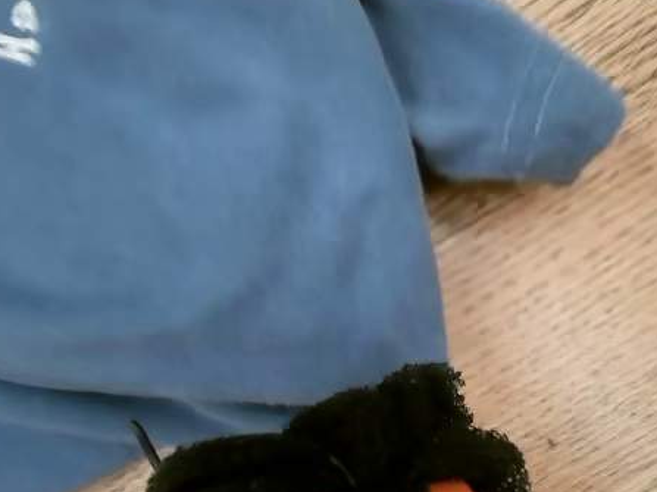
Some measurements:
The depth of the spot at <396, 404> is 9 cm.
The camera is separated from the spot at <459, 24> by 12 cm.
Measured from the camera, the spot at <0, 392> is 13 cm away.
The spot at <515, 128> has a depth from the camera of 11 cm.
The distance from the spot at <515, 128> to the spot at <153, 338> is 9 cm.
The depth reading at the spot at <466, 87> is 12 cm.
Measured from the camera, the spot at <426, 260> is 11 cm away.
